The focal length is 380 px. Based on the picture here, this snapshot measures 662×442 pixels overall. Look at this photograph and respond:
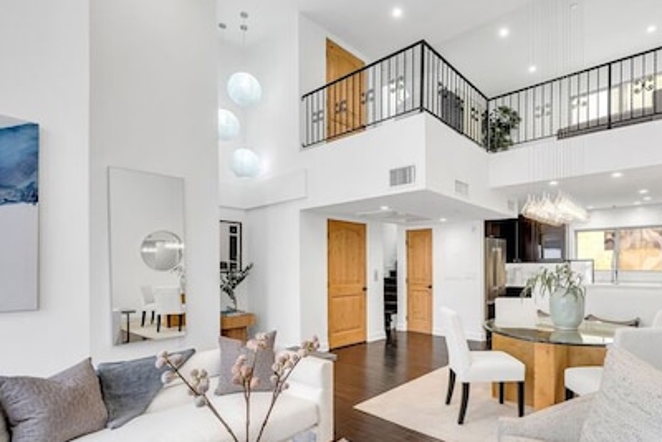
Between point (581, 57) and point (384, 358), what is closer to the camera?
point (384, 358)

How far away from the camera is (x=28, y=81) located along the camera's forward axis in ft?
9.60

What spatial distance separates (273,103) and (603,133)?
4.69 metres

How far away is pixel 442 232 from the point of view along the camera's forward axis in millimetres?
7224

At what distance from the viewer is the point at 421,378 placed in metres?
4.22

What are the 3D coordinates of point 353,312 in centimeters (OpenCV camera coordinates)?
(44, 161, 647)

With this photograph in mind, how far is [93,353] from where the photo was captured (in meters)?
3.31

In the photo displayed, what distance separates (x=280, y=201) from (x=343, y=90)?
2060mm

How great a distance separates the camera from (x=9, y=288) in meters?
2.65

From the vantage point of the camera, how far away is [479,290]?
6.58 meters

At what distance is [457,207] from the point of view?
18.0ft

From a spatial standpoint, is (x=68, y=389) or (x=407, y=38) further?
(x=407, y=38)

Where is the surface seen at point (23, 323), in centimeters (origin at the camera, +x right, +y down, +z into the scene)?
(-195, 69, 269)

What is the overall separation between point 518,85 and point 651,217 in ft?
12.6

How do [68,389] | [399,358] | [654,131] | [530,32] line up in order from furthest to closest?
[530,32]
[399,358]
[654,131]
[68,389]

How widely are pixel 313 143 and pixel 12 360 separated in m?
4.24

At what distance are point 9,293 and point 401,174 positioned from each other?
11.6 ft

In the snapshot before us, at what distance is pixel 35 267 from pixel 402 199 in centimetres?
365

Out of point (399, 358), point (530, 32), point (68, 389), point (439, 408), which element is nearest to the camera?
point (68, 389)

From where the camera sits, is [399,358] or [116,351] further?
[399,358]

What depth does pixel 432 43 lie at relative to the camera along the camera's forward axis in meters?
6.98

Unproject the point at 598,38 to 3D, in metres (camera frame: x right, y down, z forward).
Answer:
(4.49, -2.99, 6.25)

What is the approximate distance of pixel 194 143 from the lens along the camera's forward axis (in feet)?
13.7
